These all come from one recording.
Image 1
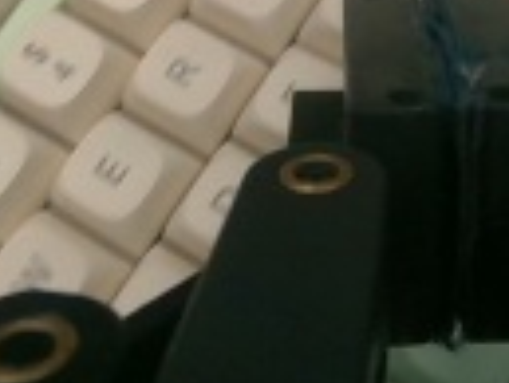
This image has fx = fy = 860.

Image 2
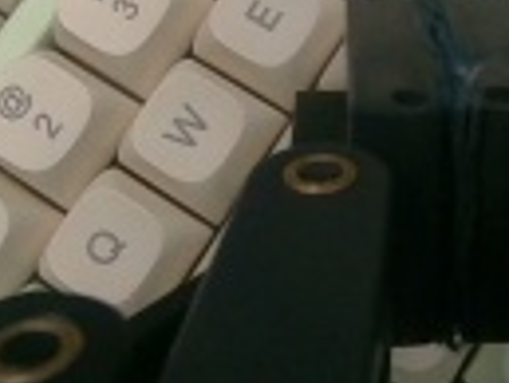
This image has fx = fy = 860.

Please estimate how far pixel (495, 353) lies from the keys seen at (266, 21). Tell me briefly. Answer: Looks like 53 mm.
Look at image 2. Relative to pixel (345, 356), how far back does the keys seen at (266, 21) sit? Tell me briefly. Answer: Looks like 59 mm.
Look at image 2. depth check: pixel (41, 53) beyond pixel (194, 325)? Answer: Yep.
